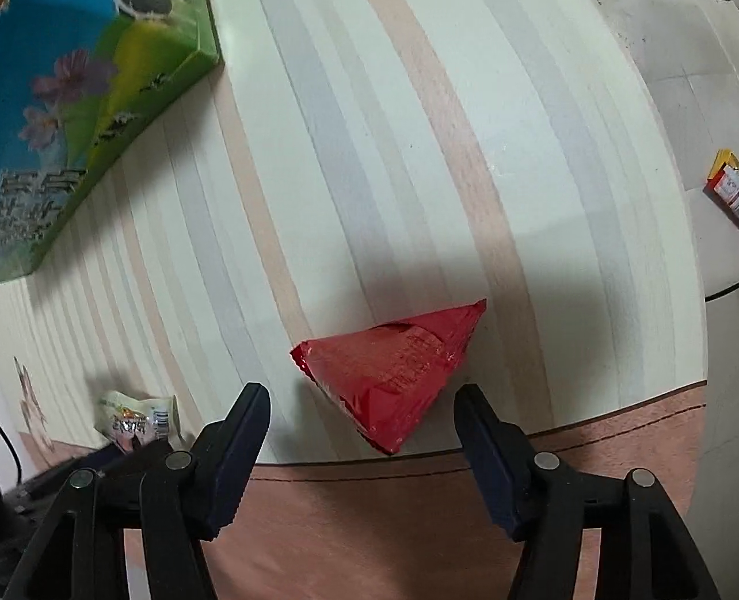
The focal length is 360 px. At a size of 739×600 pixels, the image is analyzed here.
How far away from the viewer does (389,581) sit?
0.16m

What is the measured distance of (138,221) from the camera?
0.497 ft

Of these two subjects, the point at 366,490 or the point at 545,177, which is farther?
the point at 366,490

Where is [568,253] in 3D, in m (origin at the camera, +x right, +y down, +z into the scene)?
(0.065, -0.015, 0.102)

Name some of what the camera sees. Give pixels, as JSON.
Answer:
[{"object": "red triangular snack packet", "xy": [392, 367]}, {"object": "white padded seat", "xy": [736, 137]}]

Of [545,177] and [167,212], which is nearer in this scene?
[545,177]

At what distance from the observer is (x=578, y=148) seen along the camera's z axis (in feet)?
0.30

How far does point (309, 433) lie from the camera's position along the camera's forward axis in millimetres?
146

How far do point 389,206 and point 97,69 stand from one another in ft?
0.43

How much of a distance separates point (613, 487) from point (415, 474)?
0.09 m

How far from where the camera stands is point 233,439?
0.09m

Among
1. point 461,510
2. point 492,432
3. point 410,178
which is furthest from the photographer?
point 461,510

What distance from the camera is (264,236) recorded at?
0.430 ft

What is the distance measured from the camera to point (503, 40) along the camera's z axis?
0.09 m

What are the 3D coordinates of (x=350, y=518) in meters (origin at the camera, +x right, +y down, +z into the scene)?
(-0.009, 0.108, 0.151)

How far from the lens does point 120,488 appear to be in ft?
0.20

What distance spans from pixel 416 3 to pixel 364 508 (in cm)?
21.3

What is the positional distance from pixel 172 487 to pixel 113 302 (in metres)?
0.16
